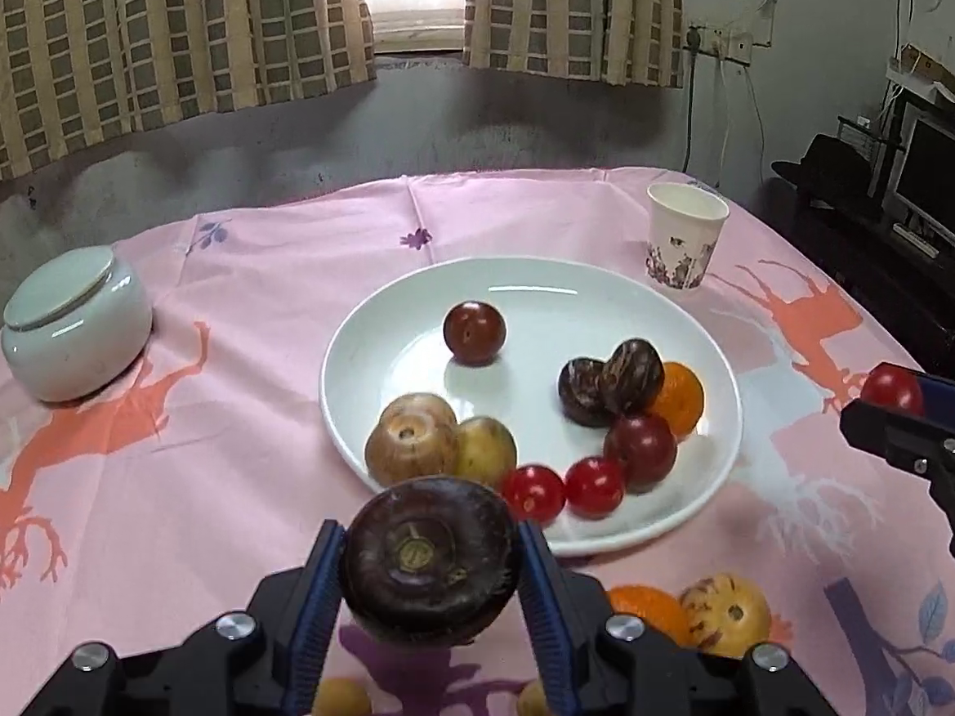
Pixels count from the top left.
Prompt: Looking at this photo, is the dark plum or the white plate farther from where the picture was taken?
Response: the white plate

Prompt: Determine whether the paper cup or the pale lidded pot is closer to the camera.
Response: the pale lidded pot

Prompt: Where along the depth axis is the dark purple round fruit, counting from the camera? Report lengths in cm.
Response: 10.2 cm

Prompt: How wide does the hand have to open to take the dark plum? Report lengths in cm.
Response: 4.0 cm

